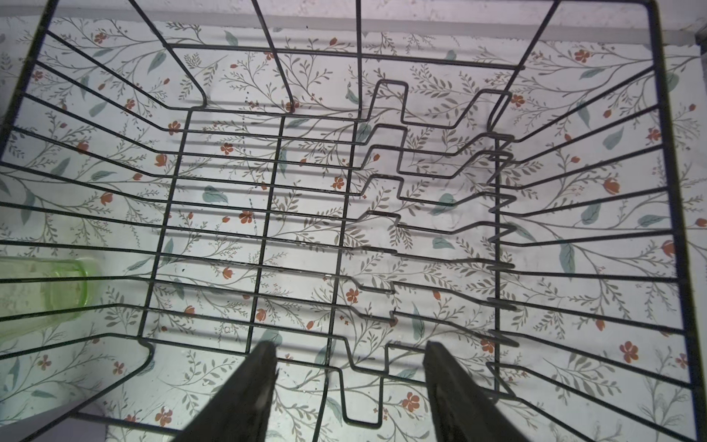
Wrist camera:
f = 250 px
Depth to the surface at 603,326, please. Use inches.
9.5
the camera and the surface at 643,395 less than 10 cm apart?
No
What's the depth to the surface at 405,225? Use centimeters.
26.5
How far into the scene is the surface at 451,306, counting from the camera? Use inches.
9.9
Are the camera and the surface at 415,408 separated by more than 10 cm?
Yes
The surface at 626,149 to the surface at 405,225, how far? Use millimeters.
249
